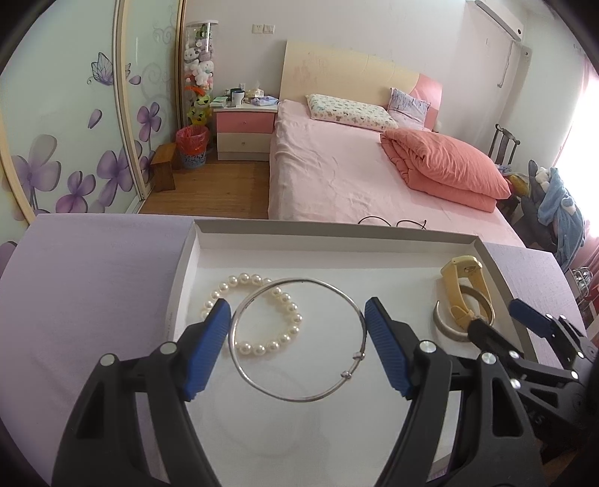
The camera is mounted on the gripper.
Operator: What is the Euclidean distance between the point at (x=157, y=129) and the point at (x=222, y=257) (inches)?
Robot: 66.8 inches.
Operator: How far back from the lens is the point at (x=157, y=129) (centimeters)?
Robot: 128.9 centimeters.
